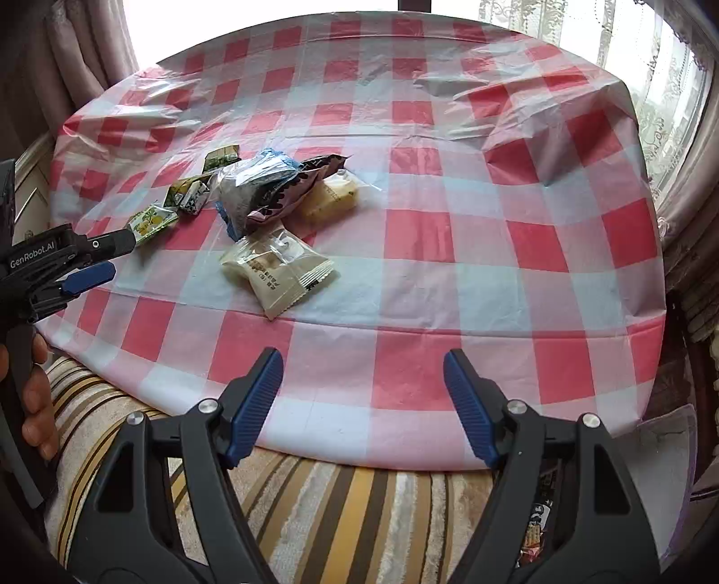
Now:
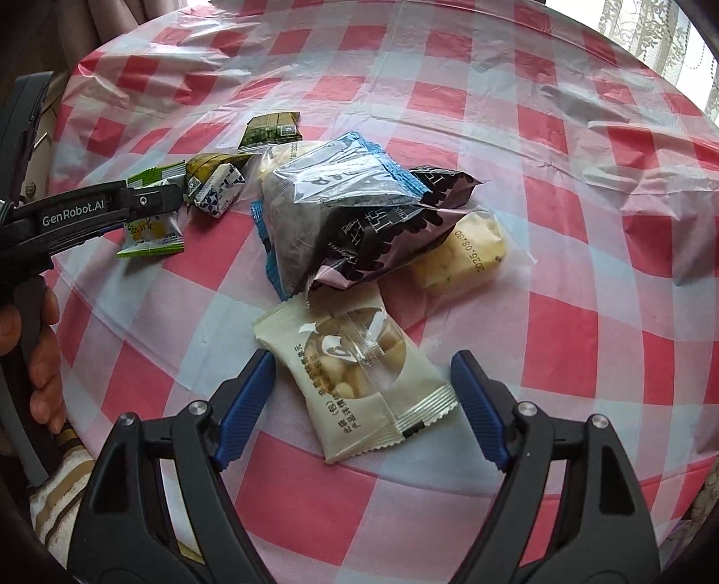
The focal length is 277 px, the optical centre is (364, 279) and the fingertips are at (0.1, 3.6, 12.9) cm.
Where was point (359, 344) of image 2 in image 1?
[274, 246]
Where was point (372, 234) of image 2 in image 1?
[275, 192]
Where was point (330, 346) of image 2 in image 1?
[260, 252]
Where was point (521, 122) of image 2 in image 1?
[394, 113]
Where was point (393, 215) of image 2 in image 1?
[285, 180]
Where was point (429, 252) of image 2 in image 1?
[305, 195]
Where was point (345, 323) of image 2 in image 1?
[266, 240]
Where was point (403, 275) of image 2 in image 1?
[297, 215]
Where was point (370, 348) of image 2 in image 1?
[280, 246]
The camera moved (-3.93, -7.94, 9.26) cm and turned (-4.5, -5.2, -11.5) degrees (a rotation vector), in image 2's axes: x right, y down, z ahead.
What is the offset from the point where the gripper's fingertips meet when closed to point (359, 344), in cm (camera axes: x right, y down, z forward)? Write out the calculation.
In image 1: (274, 246)
Lens distortion: small
Without the rotation = (274, 246) rotated by (4.5, 5.2, 11.5) degrees = (310, 210)
Shift in y = 210 − 344 = -134 px
Pixels from centre = 210 − 279 = -69 px
Depth = (focal length × move down − pixels from centre × move ahead) / shift = (277 × (-7.94) − (-69) × 9.26) / (-134) = (-2199.38 − (-638.94)) / (-134) = -1560.44 / (-134) = 11.6 cm
Right of the camera = (x − centre x) × depth / focal length = (359 − 364) × 11.6 / 277 = -0.2 cm
Down from the camera = (y − centre y) × depth / focal length = (344 − 279) × 11.6 / 277 = 2.7 cm
Offset = (right, down, depth) − fingertips = (-0.2, 2.7, 11.6) − (0.1, 3.6, 12.9) = (-0.3, -0.9, -1.3) cm
Is that point where the fingertips would close? maybe
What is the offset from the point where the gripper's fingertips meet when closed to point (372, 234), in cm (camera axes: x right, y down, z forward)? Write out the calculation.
In image 1: (275, 192)
Lens distortion: too large to triangulate
Depth by eye ≈ 11.4 cm
Right of the camera = (x − centre x) × depth / focal length = (372 − 364) × 11.4 / 277 = 0.3 cm
Down from the camera = (y − centre y) × depth / focal length = (234 − 279) × 11.4 / 277 = -1.9 cm
Offset = (right, down, depth) − fingertips = (0.3, -1.9, 11.4) − (0.1, 3.6, 12.9) = (0.2, -5.5, -1.5) cm
Is that point where the fingertips would close? no
